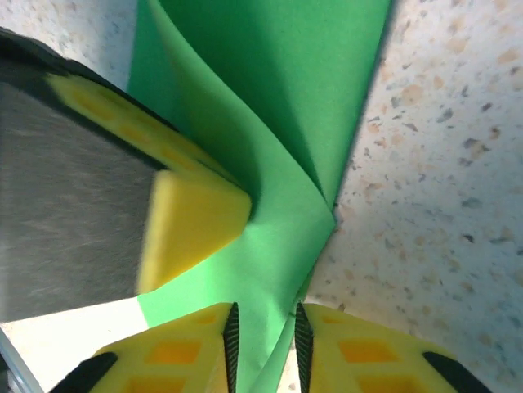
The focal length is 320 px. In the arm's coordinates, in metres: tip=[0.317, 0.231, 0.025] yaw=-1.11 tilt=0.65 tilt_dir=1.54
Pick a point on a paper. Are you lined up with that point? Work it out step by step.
Paper: at (278, 123)
Spot straight below the gripper: (289, 300)
Offset right in the picture ≈ -0.003 m
Offset up in the picture ≈ 0.056 m
Picture right, in the arm's axes = (cos(yaw), sin(yaw)) = (cos(-1.11), sin(-1.11)) = (0.445, -0.896)
Picture up, in the arm's axes = (-sin(yaw), cos(yaw)) = (0.896, 0.445)
Move = offset right × picture right + offset up × picture up = -0.003 × (0.445, -0.896) + 0.056 × (0.896, 0.445) = (0.049, 0.028) m
Goal = tip + move = (0.317, 0.231) + (0.049, 0.028) = (0.366, 0.259) m
Length of the move = √(0.049² + 0.028²) = 0.056 m
Lined up (within 0.02 m)? 0.056 ≥ 0.02, so no
